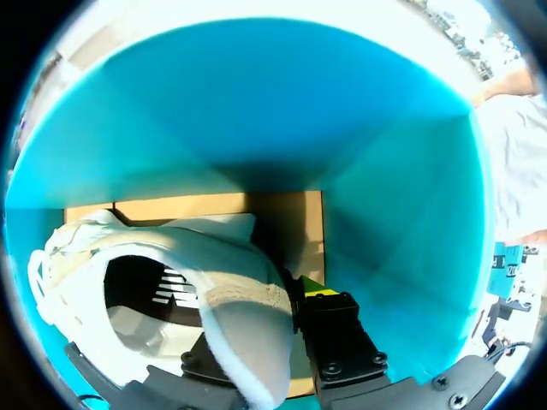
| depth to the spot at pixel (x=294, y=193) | 14.8 centimeters |
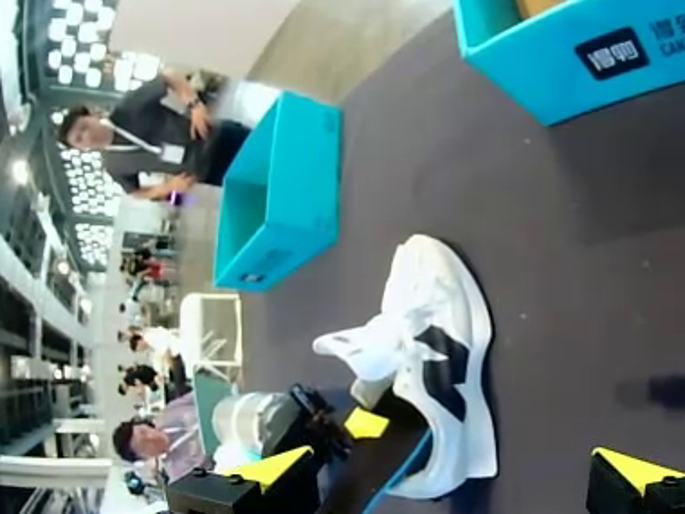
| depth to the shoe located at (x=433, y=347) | 35.5 centimeters |
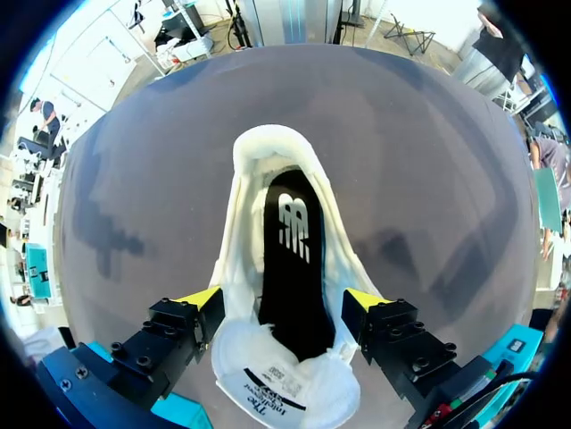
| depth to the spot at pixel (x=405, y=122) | 20.6 centimeters |
